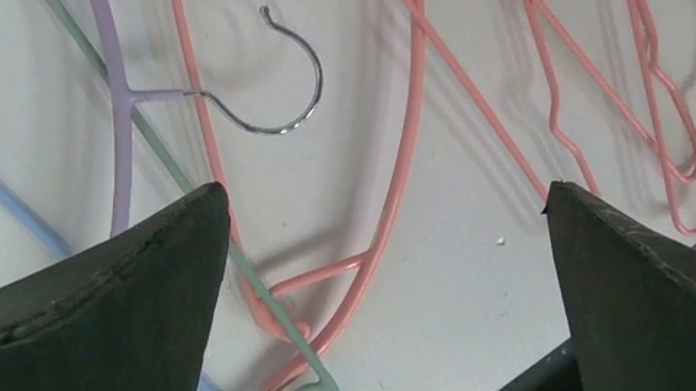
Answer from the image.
> Need the left-right offset of the curved metal hook at (248,126) wrt the fingertips.
6.6 cm left.
> Depth reading at the curved metal hook at (248,126)?
Approximately 29.0 cm.
